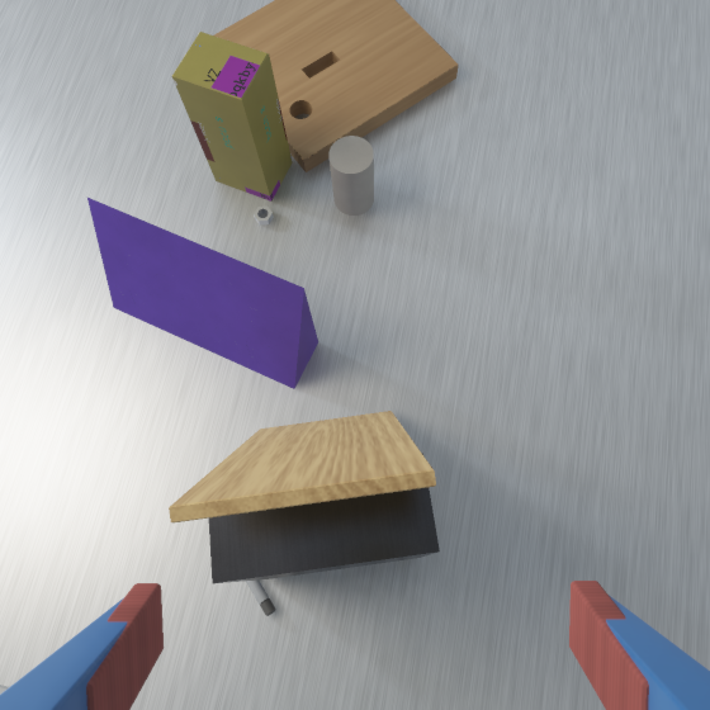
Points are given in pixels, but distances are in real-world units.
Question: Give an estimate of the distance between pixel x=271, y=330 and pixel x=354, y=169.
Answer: 0.131 m

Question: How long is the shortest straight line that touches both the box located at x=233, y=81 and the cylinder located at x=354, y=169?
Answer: 0.044 m

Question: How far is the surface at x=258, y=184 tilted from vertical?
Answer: 0°

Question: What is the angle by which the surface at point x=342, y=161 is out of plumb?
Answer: 90°

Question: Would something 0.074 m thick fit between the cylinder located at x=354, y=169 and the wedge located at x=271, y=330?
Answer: Yes

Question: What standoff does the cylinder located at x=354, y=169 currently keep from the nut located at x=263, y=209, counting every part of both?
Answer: 0.050 m

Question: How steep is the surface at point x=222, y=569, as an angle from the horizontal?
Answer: 0°

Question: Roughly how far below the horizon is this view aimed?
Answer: 71°

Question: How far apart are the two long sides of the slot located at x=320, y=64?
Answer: 0.012 m

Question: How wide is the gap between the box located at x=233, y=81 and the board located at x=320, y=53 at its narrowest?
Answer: 0.004 m

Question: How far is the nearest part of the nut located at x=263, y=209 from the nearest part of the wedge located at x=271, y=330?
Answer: 0.069 m

